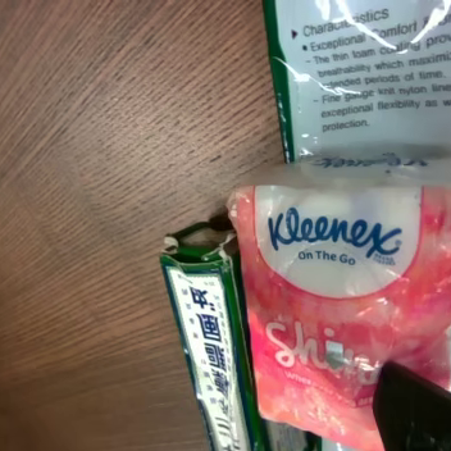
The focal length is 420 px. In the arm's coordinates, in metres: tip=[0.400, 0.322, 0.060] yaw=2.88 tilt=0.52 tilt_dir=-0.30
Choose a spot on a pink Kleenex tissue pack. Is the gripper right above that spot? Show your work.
Pink Kleenex tissue pack: pixel (358, 308)
Where the gripper would land: (236, 303)
Offset right in the image ≈ 0.033 m
Offset up in the image ≈ 0.016 m
Image right, in the arm's axes = (cos(yaw), sin(yaw)) = (cos(2.88), sin(2.88)) = (-0.966, 0.259)
Image up, in the arm's axes = (-sin(yaw), cos(yaw)) = (-0.259, -0.966)
Move = offset right × image right + offset up × image up = 0.033 × (-0.966, 0.259) + 0.016 × (-0.259, -0.966) = (-0.036, -0.007) m
New position = tip + move = (0.400, 0.322) + (-0.036, -0.007) = (0.364, 0.315) m
Distance to move = √((-0.036)² + (-0.007)²) = 0.037 m
Lined up (within 0.02 m)? 0.037 ≥ 0.02, so no
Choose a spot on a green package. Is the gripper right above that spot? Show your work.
Green package: pixel (410, 77)
Where the gripper would land: (236, 303)
Offset right in the image ≈ 0.032 m
Offset up in the image ≈ 0.065 m
Image right, in the arm's axes = (cos(yaw), sin(yaw)) = (cos(2.88), sin(2.88)) = (-0.966, 0.259)
Image up, in the arm's axes = (-sin(yaw), cos(yaw)) = (-0.259, -0.966)
Move = offset right × image right + offset up × image up = 0.032 × (-0.966, 0.259) + 0.065 × (-0.259, -0.966) = (-0.048, -0.055) m
New position = tip + move = (0.400, 0.322) + (-0.048, -0.055) = (0.352, 0.267) m
Distance to move = √((-0.048)² + (-0.055)²) = 0.073 m
Lined up (within 0.02 m)? 0.073 ≥ 0.02, so no
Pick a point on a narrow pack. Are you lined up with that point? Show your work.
Narrow pack: pixel (209, 346)
Where the gripper would land: (236, 303)
Offset right in the image ≈ -0.009 m
Offset up in the image ≈ -0.021 m
Image right, in the arm's axes = (cos(yaw), sin(yaw)) = (cos(2.88), sin(2.88)) = (-0.966, 0.259)
Image up, in the arm's axes = (-sin(yaw), cos(yaw)) = (-0.259, -0.966)
Move = offset right × image right + offset up × image up = -0.009 × (-0.966, 0.259) + (-0.021) × (-0.259, -0.966) = (0.014, 0.018) m
New position = tip + move = (0.400, 0.322) + (0.014, 0.018) = (0.414, 0.340) m
Distance to move = √(0.014² + 0.018²) = 0.023 m
Lined up (within 0.02 m)? 0.023 ≥ 0.02, so no
